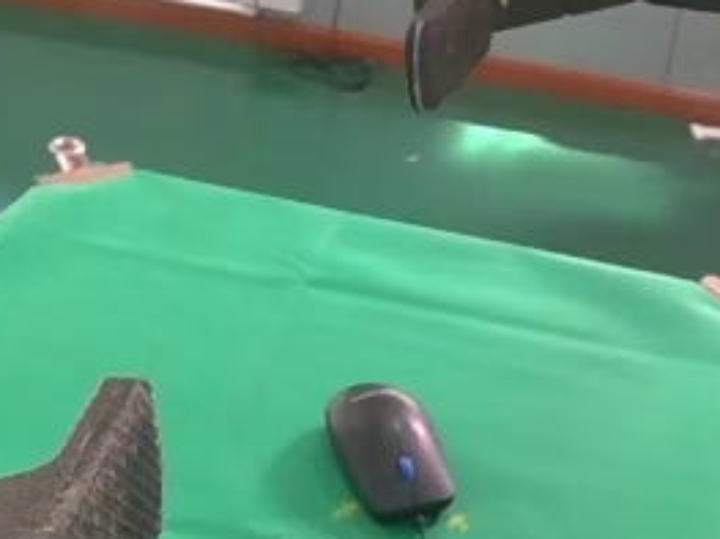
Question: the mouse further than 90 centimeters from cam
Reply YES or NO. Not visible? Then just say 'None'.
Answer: NO.

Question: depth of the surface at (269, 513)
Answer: 67.6 centimeters.

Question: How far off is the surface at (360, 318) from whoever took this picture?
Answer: 85.8 centimeters.

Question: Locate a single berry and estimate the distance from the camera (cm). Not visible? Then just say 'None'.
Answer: None

